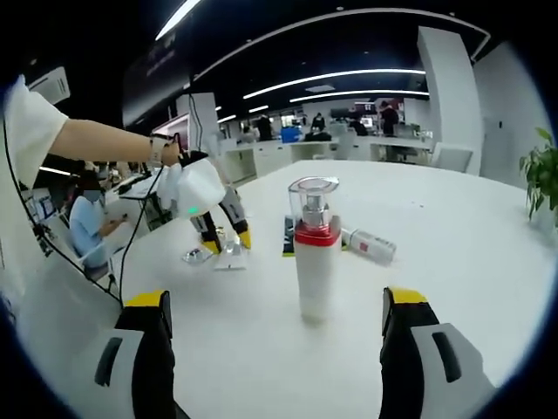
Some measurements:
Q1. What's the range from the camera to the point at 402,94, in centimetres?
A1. 325 cm.

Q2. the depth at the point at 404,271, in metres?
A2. 0.23 m.

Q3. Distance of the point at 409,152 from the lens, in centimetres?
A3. 236 cm.

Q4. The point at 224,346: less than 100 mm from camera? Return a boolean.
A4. False

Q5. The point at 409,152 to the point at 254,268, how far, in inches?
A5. 126 in.

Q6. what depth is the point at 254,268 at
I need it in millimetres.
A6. 311 mm.

